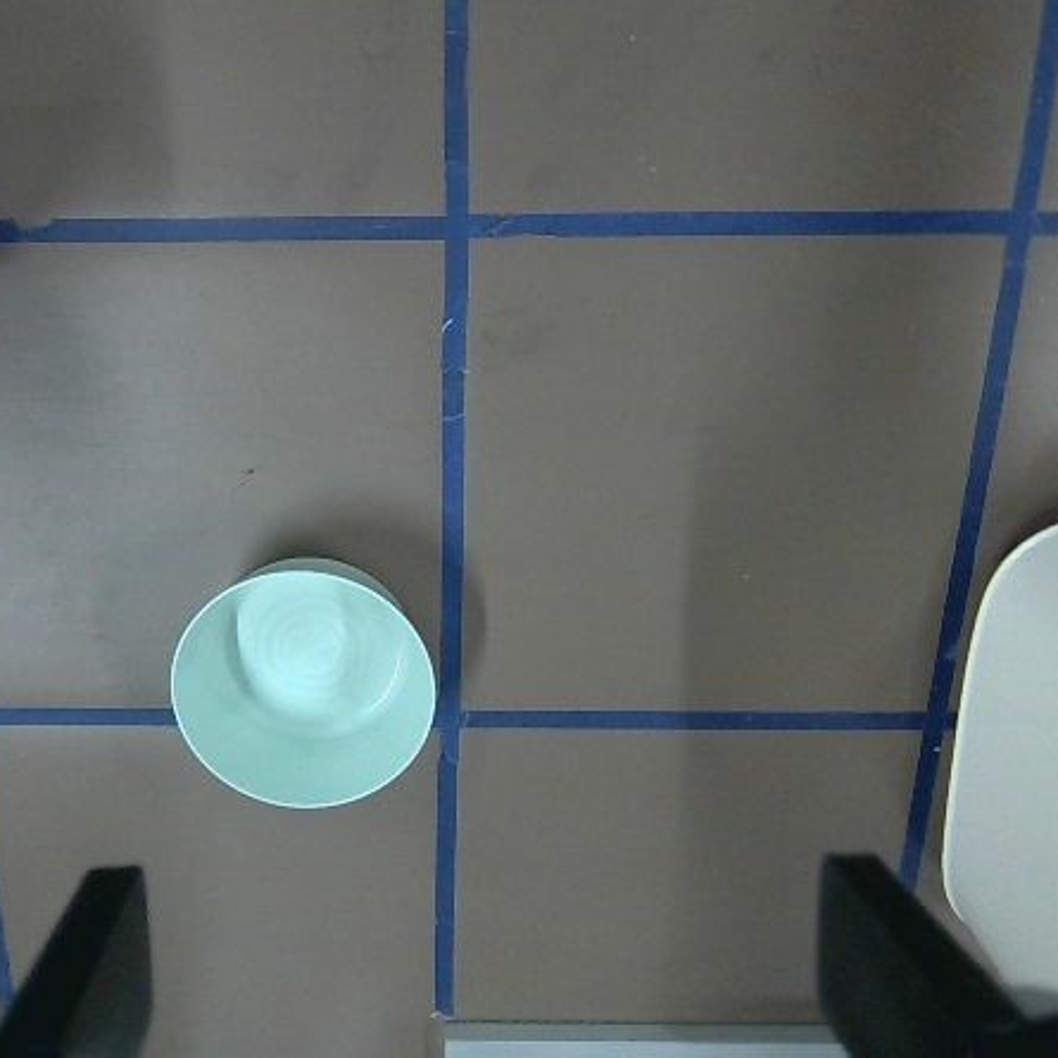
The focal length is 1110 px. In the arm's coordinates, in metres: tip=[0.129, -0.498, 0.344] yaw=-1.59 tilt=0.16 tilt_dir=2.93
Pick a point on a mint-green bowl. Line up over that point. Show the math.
Mint-green bowl: at (303, 666)
Spot straight below the gripper: (448, 422)
Error right in the picture ≈ -0.072 m
Error up in the picture ≈ -0.120 m
Picture right, in the arm's axes = (cos(yaw), sin(yaw)) = (cos(-1.59), sin(-1.59)) = (-0.019, -1.000)
Picture up, in the arm's axes = (-sin(yaw), cos(yaw)) = (1.000, -0.019)
Move = error right × picture right + error up × picture up = -0.072 × (-0.019, -1.000) + (-0.120) × (1.000, -0.019) = (-0.119, 0.074) m
New position = tip + move = (0.129, -0.498) + (-0.119, 0.074) = (0.010, -0.424) m
Distance to move = √((-0.119)² + 0.074²) = 0.140 m
Lined up to begin with (within 0.02 m)? 0.140 ≥ 0.02, so no
